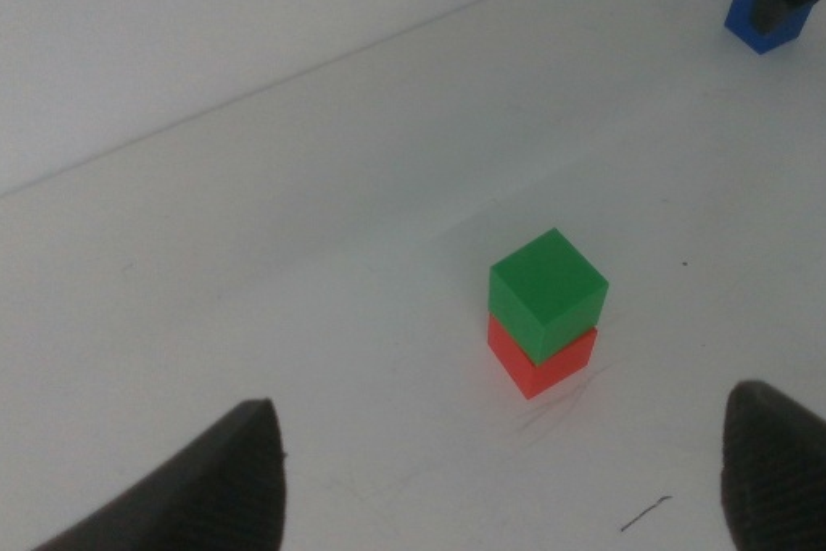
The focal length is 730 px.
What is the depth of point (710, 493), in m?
0.456
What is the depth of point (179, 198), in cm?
59.4
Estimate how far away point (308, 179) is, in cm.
60.5
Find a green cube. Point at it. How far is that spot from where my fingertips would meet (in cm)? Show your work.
Where the fingertips would meet: at (517, 439), depth ≈ 11.9 cm
Green cube: at (548, 287), depth ≈ 41.0 cm
Forward = object depth − fingertip depth = 41.0 − 11.9 = 29.1 cm
Right of the fingertips ≈ 2.7 cm
Down from the fingertips ≈ -1.6 cm
Distance = √(forward² + right² + down²) = √(29.1² + 2.7² + (-1.6)²) = 29.3 cm
